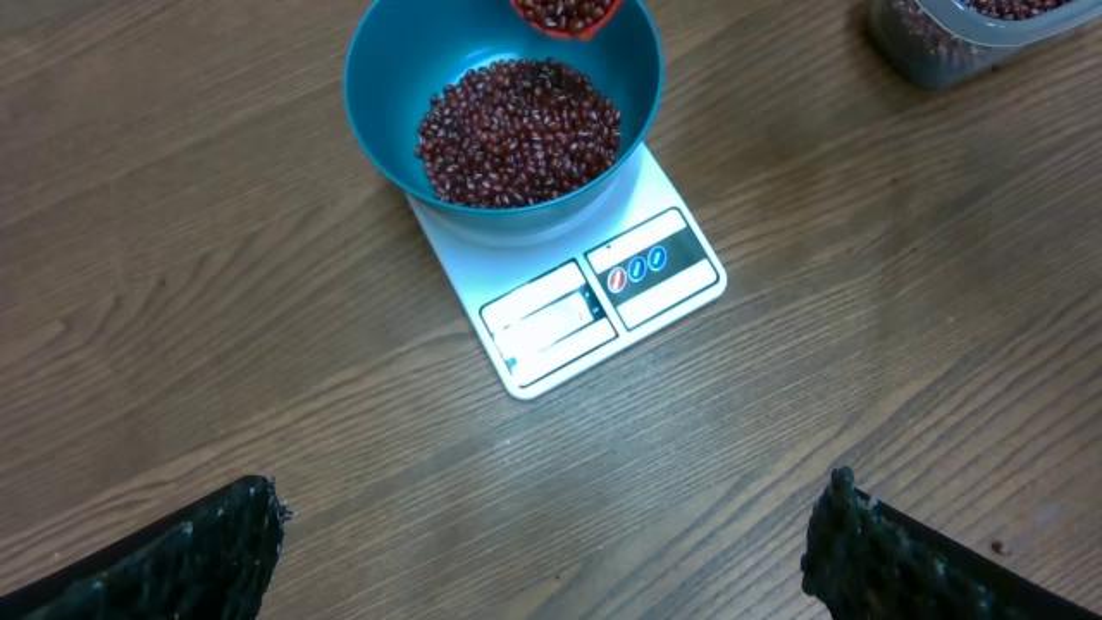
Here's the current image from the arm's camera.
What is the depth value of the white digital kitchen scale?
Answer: 34.2 centimeters.
